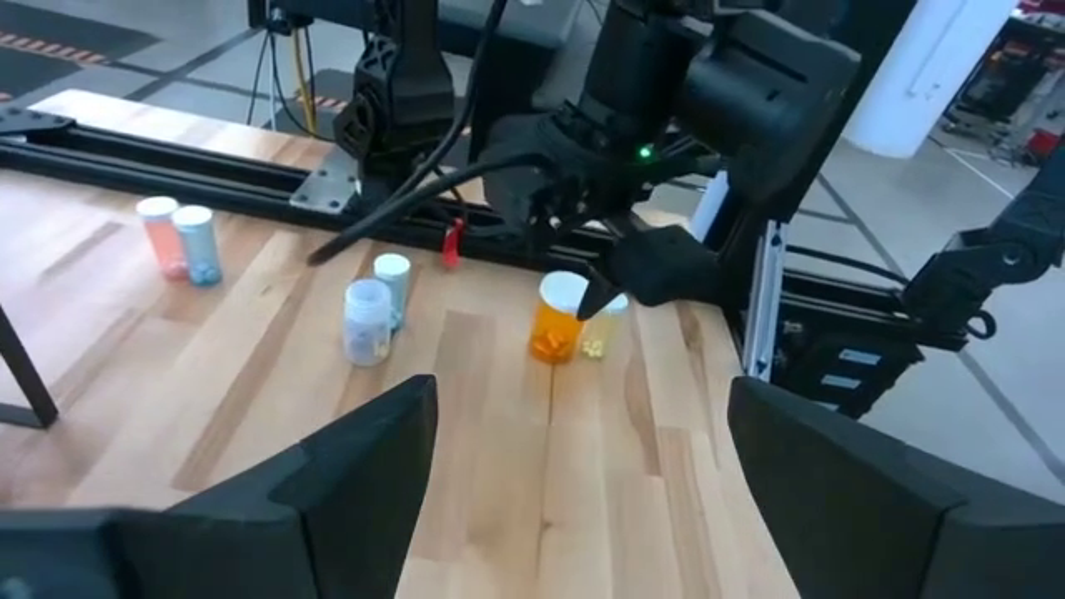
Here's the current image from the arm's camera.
from the camera's view, the small white bottle at [368, 298] is, relative to the orange medicine bottle at [556, 326], on the left.
Moving the white cap at [563, 285] over to the small white bottle at [368, 298] requires a horizontal shift in the frame to the left.
